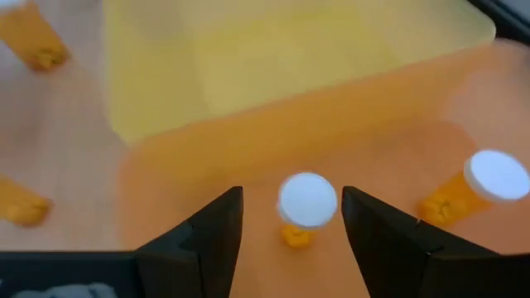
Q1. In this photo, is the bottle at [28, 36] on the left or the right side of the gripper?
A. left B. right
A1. A

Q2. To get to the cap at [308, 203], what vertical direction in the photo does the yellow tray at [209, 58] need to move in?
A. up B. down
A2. B

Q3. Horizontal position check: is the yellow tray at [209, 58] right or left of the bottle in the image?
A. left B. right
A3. B

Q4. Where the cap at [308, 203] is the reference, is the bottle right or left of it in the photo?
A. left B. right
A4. A

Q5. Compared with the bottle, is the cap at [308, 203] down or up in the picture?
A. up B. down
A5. B

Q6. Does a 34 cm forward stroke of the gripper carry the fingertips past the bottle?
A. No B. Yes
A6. B

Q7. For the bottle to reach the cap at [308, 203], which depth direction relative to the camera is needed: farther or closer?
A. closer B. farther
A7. A

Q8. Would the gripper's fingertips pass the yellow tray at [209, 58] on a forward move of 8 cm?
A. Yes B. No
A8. B

